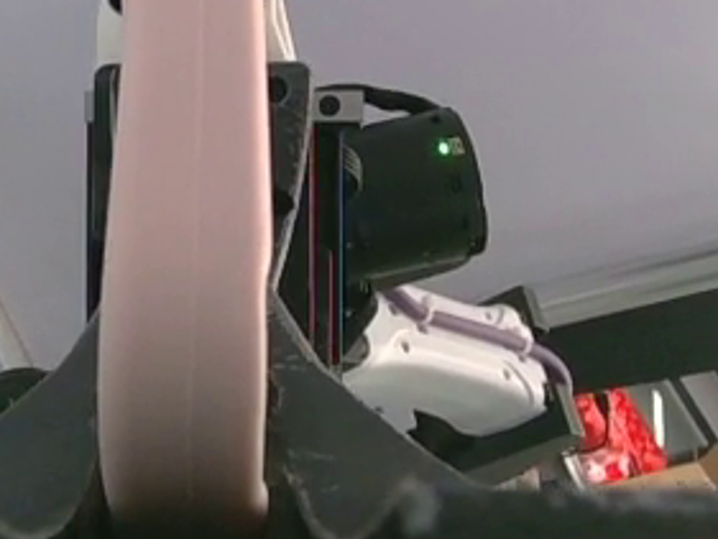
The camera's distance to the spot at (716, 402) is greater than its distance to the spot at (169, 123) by 491 cm.
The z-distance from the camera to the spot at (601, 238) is 96 cm.
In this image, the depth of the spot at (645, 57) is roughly 84 cm.
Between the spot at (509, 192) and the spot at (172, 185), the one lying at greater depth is the spot at (509, 192).
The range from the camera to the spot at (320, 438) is 9 cm.
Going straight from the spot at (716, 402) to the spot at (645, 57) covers 445 cm.
